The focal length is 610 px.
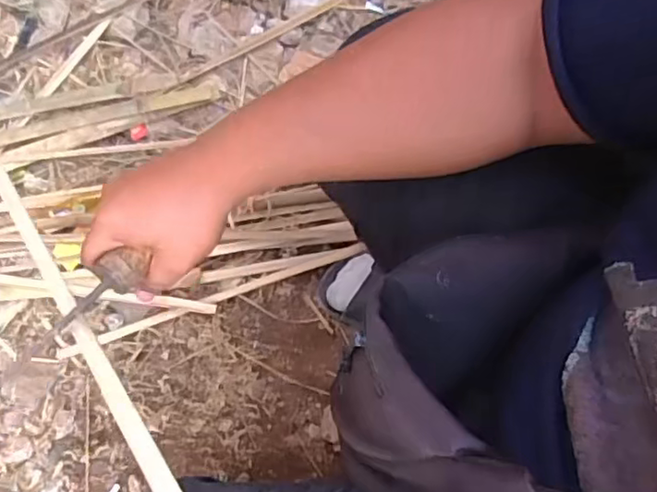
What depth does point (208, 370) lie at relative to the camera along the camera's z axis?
2.653 ft

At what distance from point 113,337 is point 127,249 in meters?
0.424

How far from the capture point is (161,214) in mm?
410

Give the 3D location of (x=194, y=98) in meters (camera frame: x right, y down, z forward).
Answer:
(-0.203, -0.220, 0.913)

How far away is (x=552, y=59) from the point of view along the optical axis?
0.352 metres

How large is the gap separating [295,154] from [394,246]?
138 millimetres

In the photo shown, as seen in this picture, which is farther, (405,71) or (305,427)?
(305,427)

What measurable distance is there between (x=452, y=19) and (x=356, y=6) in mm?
662

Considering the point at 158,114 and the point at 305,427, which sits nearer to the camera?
the point at 305,427

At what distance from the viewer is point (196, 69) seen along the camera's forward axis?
3.011 feet

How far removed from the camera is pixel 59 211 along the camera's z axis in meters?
0.821

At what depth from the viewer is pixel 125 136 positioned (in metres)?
0.902

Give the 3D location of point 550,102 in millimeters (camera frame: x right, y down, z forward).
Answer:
(130, -84, 369)

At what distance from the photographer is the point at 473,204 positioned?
43.5 centimetres

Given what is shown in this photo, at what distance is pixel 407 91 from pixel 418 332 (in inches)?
5.74

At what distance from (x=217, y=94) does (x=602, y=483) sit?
790 millimetres

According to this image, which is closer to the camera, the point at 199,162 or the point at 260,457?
the point at 199,162

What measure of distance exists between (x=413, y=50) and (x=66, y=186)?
0.664 metres

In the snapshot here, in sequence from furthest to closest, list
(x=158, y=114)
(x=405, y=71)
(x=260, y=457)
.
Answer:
1. (x=158, y=114)
2. (x=260, y=457)
3. (x=405, y=71)

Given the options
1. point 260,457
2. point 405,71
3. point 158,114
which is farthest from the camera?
point 158,114

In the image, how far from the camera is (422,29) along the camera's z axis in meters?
0.377

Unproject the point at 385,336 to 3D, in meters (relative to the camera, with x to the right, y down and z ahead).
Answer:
(0.030, 0.050, 0.333)

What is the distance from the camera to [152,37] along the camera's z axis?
94.5cm
